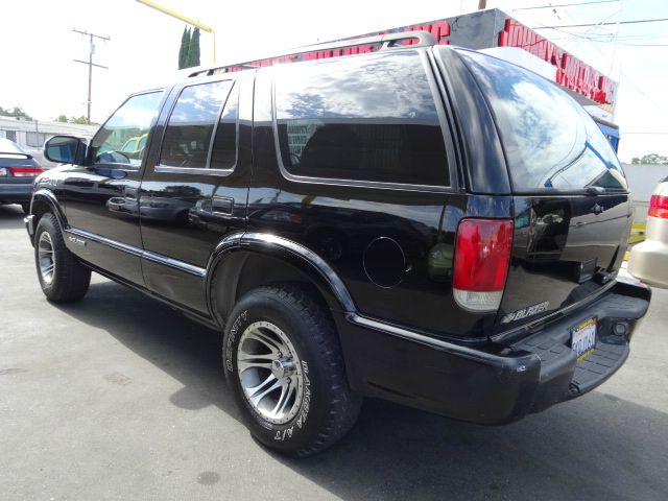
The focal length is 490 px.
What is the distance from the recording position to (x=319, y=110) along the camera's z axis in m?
2.27

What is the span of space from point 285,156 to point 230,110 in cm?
58

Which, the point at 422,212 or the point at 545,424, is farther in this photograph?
the point at 545,424

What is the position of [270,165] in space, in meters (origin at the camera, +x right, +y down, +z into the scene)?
(-0.31, -0.41, 2.39)

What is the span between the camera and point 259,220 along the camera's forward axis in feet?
7.79

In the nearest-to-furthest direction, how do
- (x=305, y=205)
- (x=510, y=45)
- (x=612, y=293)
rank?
(x=305, y=205) < (x=612, y=293) < (x=510, y=45)

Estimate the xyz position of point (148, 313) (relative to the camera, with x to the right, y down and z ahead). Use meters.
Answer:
(-1.68, 0.57, 4.48)

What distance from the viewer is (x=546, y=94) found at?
2.51 m

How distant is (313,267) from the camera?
2117 mm

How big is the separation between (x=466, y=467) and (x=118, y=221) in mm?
2684

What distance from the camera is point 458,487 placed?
7.35 feet

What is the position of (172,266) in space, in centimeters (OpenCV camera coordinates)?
(-98, 10, 298)

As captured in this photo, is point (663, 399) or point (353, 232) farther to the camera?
point (663, 399)

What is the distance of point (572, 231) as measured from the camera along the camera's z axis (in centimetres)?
209

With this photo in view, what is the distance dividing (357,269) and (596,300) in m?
1.41

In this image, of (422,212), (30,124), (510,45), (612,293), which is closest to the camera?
(422,212)

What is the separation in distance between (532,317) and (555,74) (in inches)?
407

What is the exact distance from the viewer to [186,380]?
319 cm

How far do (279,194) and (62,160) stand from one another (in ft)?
8.80

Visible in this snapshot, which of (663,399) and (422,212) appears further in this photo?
(663,399)

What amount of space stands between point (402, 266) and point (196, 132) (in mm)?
1672

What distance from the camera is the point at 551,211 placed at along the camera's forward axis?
1.95 m

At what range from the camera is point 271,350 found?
95.0 inches
